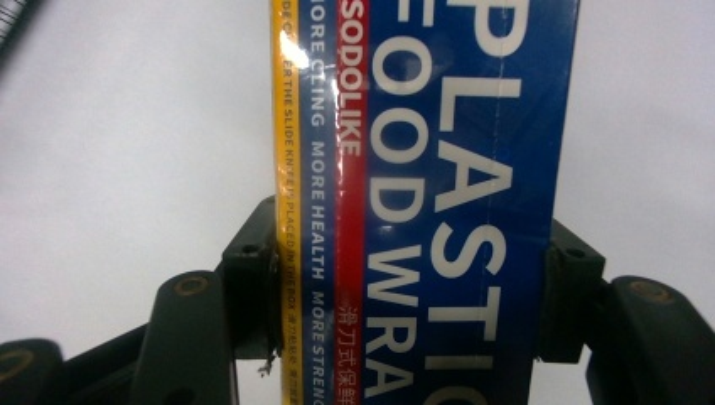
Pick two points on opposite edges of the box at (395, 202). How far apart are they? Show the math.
Physical size ≈ 4.5 cm
Endpoints: (279, 202), (552, 202)
Size in the image = 552 - 279 = 273 px
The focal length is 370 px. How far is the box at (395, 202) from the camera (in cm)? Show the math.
Distance from the camera = focal length * physical size / size in the image = 370 * 4.5 / 273 = 6.1 cm
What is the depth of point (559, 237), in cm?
6.8
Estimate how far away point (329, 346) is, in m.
0.066
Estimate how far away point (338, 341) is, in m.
0.066
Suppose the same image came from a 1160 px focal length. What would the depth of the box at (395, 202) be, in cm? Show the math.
Distance from the camera = focal length * physical size / size in the image = 1160 * 4.5 / 273 = 19.1 cm
